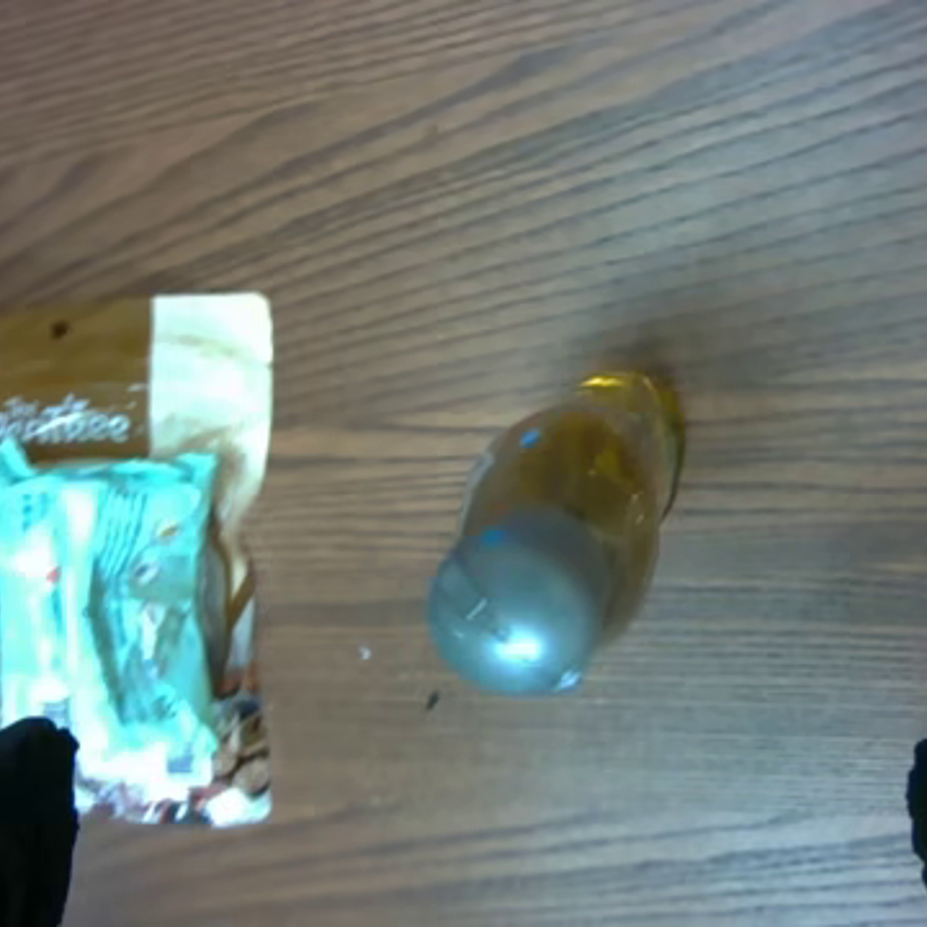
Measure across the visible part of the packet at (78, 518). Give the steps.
Physical size: about 20.7 cm
Endpoints: (70, 305), (90, 807)
Apparent size = sqrt((90 - 70)^2 + (807 - 305)^2) = 502 px
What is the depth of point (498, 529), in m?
0.149
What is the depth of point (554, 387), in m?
0.302
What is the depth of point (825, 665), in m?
0.296
